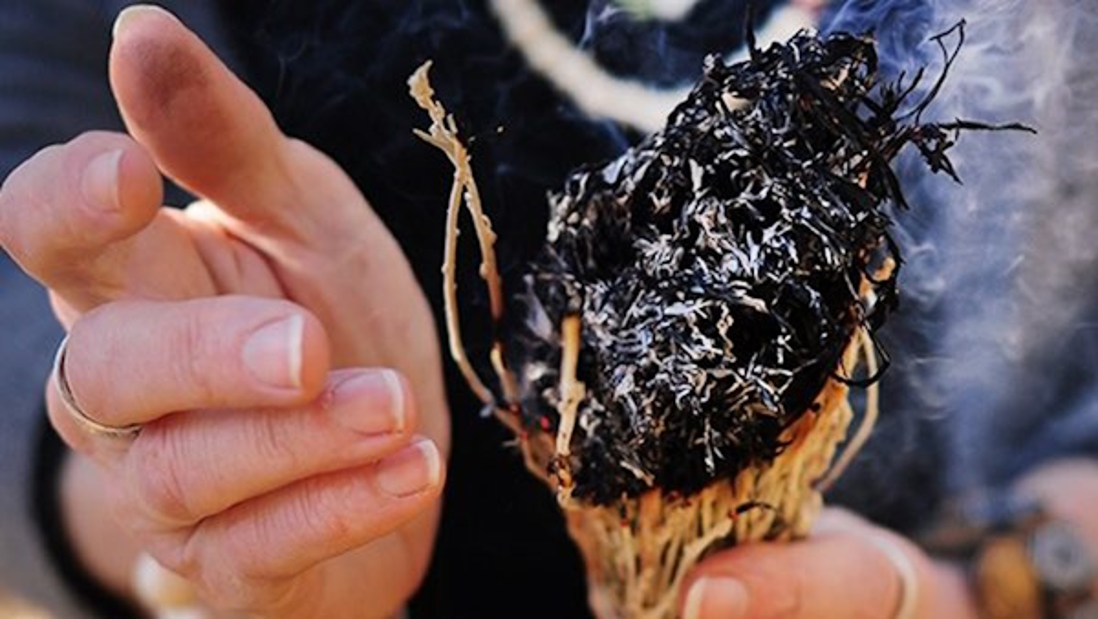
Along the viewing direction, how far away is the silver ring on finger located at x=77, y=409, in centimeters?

33.4 cm

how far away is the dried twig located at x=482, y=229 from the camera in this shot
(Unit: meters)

0.346 m

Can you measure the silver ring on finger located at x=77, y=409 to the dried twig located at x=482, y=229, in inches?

3.1 in

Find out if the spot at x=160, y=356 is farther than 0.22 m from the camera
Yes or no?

yes

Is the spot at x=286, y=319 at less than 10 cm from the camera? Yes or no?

no

